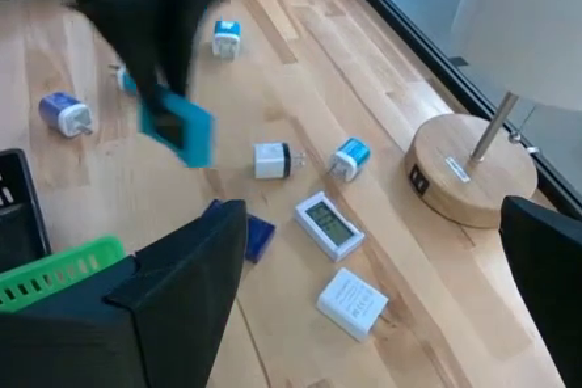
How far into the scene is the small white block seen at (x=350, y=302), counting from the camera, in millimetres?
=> 337 millimetres.
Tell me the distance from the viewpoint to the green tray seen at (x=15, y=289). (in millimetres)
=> 275 millimetres.
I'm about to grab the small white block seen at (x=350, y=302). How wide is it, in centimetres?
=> 4.6 centimetres.
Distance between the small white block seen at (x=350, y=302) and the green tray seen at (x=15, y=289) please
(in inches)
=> 9.0 inches.
